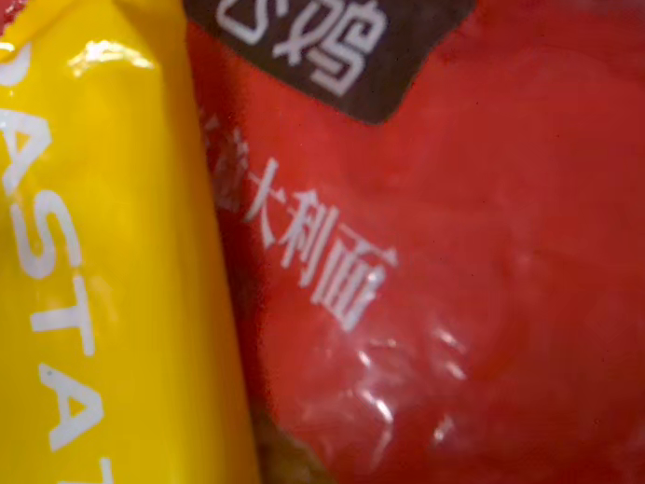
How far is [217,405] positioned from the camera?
0.094 meters

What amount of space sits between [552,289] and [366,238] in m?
0.025

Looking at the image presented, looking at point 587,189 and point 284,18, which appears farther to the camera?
point 284,18

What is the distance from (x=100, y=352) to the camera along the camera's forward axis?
10.0 cm

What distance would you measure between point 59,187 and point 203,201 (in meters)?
0.027

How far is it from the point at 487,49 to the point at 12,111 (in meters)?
0.078

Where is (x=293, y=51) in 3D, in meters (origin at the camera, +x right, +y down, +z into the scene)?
(-0.006, -0.029, 0.106)

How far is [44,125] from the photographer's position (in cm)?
10.3

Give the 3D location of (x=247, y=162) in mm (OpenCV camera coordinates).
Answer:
(-14, -13, 107)

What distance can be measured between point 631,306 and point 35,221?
9.0 centimetres

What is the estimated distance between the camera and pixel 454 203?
3.63 inches

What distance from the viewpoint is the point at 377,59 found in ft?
0.328

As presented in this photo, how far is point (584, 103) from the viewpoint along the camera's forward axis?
8.9 centimetres

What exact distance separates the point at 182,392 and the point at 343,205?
0.036 metres

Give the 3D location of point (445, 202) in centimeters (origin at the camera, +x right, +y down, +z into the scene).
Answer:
(1.6, -0.5, 9.3)

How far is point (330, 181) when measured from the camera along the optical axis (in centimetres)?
10.0

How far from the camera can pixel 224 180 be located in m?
0.109

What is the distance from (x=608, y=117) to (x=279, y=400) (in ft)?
0.191

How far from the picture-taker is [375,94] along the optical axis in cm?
9.9
